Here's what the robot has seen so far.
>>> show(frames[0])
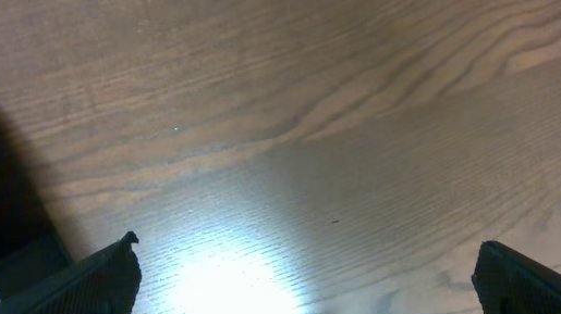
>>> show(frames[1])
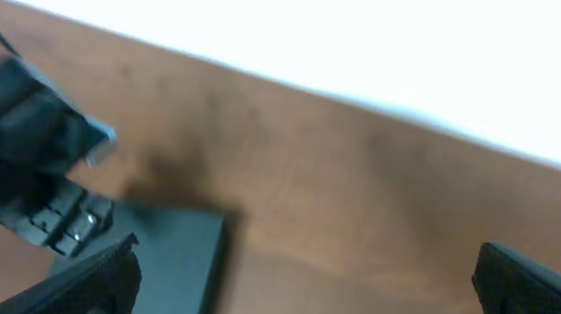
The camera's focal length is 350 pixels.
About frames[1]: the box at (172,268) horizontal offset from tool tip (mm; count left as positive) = 177
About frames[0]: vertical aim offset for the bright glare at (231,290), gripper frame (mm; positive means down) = 207
